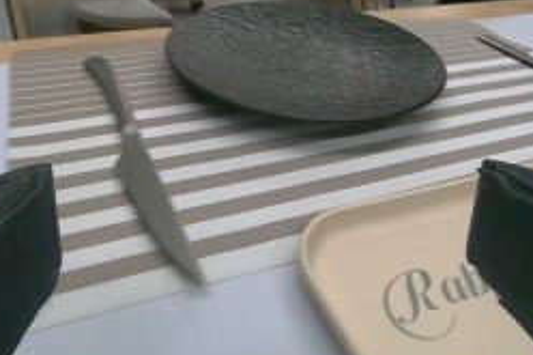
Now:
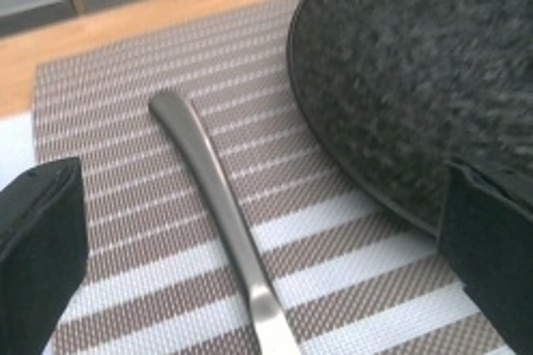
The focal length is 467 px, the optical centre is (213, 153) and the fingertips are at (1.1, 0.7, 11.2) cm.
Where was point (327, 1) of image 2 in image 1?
[191, 23]
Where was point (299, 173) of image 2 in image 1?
[168, 94]
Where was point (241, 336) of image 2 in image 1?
[115, 146]
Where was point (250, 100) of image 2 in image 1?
[146, 67]
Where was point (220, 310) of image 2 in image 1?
[105, 137]
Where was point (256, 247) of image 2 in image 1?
[133, 115]
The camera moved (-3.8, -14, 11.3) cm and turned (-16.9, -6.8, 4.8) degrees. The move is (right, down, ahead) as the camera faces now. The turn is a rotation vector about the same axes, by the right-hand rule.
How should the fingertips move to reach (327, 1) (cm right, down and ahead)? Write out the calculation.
Same point in image 1: (191, 23)
Lens distortion: small
Corrected for the turn = (191, 23) rotated by (16.9, 6.8, -4.8) degrees = (229, -144)
Disparity in y = -144 - 1 = -145 px
Pixels from centre = -144 - 153 = -297 px
Depth = (focal length * move down - pixels from centre * move ahead) / disparity = (467 * (-14) - (-297) * 11.3) / (-145) = (-6538 - (-3356.1)) / (-145) = -3181.9 / (-145) = 21.9 cm
Right of the camera = (x - centre x) * depth / focal length = (327 - 213) * 21.9 / 467 = 5.3 cm
Down from the camera = (y - centre y) * depth / focal length = (1 - 153) * 21.9 / 467 = -7.1 cm
From the fingertips = (right, down, depth) - fingertips = (5.3, -7.1, 21.9) - (1.1, 0.7, 11.2) = (4.2, -7.8, 10.7) cm
Is that point where the fingertips would close? no
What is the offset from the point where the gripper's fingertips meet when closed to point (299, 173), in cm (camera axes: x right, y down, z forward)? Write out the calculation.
Same point in image 1: (168, 94)
Lens distortion: small
Corrected for the turn = (168, 94) rotated by (16.9, 6.8, -4.8) degrees = (211, -53)
Disparity in y = -53 - 173 = -226 px
Pixels from centre = -53 - 153 = -206 px
Depth = (focal length * move down - pixels from centre * move ahead) / disparity = (467 * (-14) - (-206) * 11.3) / (-226) = (-6538 - (-2327.8)) / (-226) = -4210.2 / (-226) = 18.6 cm
Right of the camera = (x - centre x) * depth / focal length = (299 - 213) * 18.6 / 467 = 3.4 cm
Down from the camera = (y - centre y) * depth / focal length = (173 - 153) * 18.6 / 467 = 0.8 cm
From the fingertips = (right, down, depth) - fingertips = (3.4, 0.8, 18.6) - (1.1, 0.7, 11.2) = (2.3, 0.1, 7.4) cm
Is that point where the fingertips would close? no
